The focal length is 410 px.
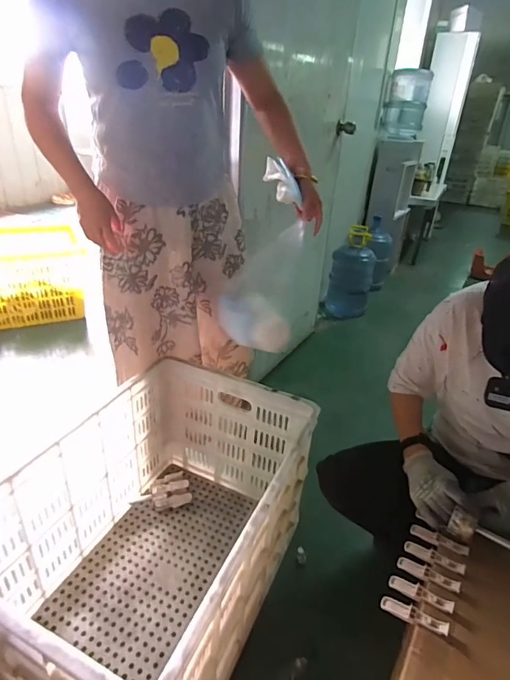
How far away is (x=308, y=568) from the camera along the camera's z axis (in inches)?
40.87

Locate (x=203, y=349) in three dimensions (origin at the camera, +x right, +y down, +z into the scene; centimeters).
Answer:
(-15.1, 2.8, 120.7)

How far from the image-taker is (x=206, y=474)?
4.218 feet

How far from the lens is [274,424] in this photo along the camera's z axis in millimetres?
1081

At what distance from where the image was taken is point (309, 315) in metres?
2.030

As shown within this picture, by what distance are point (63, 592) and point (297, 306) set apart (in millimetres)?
1403

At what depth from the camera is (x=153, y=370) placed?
1.142 metres

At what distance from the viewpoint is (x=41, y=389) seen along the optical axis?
190.8 centimetres

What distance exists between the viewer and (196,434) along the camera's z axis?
122.6 centimetres

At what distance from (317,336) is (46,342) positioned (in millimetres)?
1393

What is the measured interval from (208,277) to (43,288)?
1.383m

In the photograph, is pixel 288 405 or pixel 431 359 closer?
pixel 431 359

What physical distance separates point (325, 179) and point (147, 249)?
1153mm

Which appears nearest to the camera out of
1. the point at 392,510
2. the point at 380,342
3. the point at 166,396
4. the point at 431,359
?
the point at 392,510

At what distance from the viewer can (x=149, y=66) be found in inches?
31.44

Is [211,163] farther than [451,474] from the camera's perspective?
Yes

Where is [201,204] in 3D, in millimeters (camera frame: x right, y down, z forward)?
(-128, -325, 981)

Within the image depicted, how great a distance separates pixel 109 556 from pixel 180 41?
3.878 ft

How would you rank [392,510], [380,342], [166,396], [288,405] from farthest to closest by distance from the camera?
[380,342] > [166,396] > [288,405] > [392,510]

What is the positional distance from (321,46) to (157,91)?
90.6 centimetres

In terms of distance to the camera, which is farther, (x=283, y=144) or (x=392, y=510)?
(x=283, y=144)

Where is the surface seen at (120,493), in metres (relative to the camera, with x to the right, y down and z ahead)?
(-0.370, 0.422, 1.121)

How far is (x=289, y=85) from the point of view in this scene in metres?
1.334
